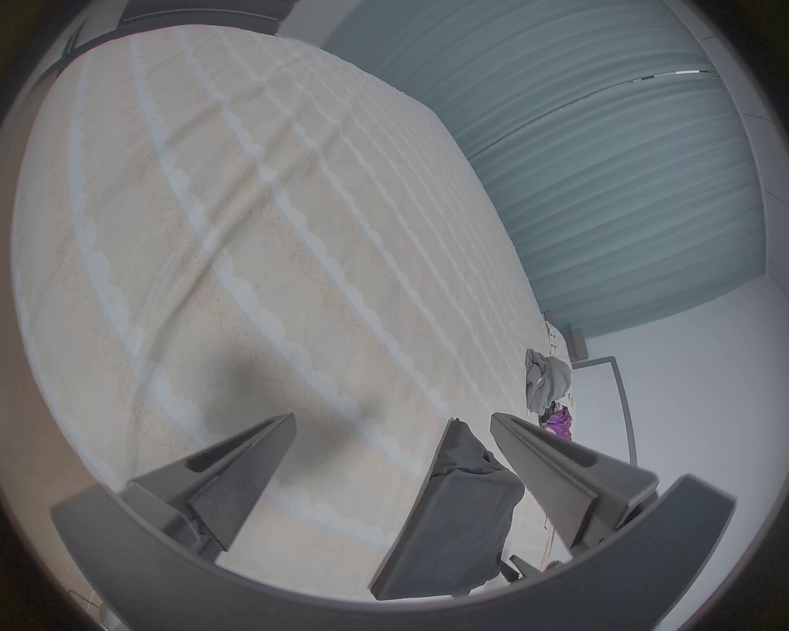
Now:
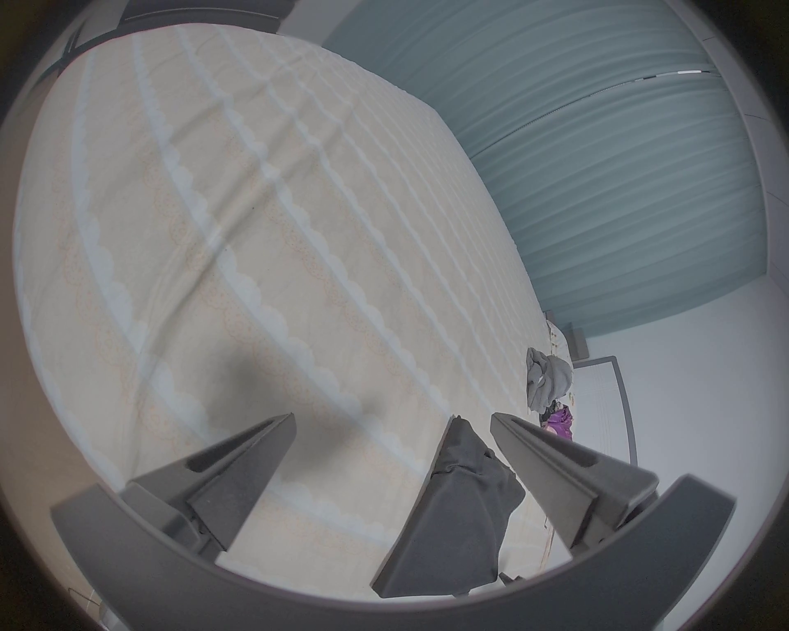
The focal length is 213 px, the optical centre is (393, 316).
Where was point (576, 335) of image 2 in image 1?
[575, 336]
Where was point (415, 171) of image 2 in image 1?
[413, 173]
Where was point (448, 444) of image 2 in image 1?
[446, 446]
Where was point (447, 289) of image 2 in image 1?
[445, 291]
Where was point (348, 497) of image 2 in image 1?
[346, 501]
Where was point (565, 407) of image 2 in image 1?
[564, 408]
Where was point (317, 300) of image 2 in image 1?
[315, 304]
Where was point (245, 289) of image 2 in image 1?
[242, 294]
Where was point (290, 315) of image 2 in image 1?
[287, 319]
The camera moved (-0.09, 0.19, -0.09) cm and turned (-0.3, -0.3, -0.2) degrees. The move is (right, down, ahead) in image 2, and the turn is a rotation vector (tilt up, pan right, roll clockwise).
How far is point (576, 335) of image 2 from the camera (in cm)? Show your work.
Match in image 1: (575, 336)
Lens distortion: too large to triangulate
Estimated depth ≈ 144.7 cm
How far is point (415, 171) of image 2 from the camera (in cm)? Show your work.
Match in image 1: (413, 173)
Lens distortion: too large to triangulate
Estimated depth ≈ 36.1 cm
